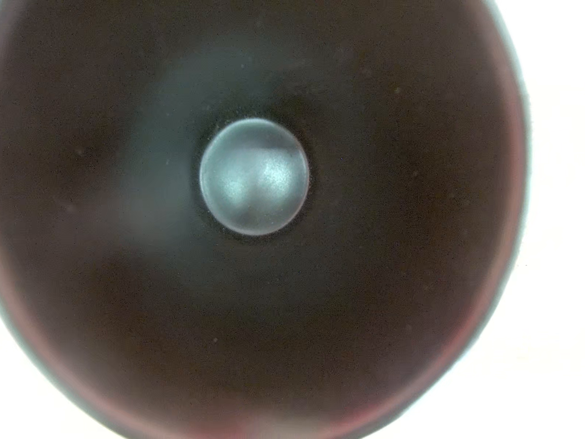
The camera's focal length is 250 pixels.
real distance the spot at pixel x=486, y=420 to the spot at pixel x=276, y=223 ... 21.9 centimeters.
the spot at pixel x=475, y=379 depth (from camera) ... 19.8 centimeters.
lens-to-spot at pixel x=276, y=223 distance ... 13.8 centimeters.
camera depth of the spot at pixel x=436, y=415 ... 19.7 centimeters.
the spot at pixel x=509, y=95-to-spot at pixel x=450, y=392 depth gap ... 15.2 centimeters.
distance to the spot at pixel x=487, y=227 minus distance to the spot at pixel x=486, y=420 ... -15.7 centimeters.
